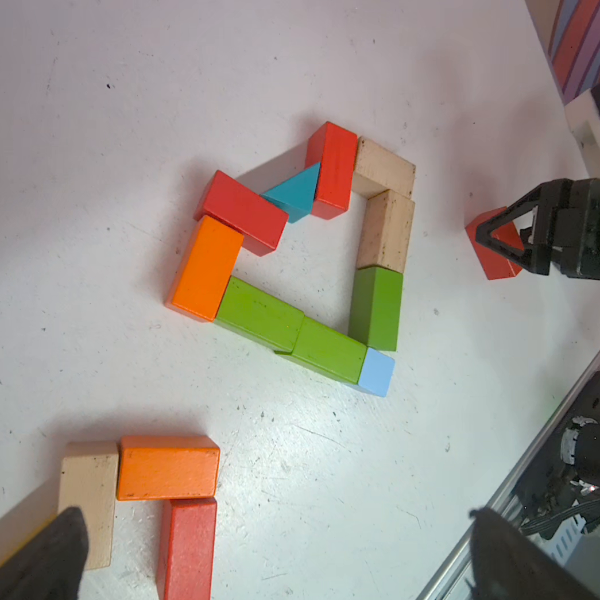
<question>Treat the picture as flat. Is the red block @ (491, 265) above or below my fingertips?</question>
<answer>above</answer>
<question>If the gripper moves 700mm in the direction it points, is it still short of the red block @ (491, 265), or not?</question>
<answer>no</answer>
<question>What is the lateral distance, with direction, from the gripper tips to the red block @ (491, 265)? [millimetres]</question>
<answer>222mm right</answer>
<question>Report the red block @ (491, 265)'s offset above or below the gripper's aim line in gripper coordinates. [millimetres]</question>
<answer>50mm down</answer>
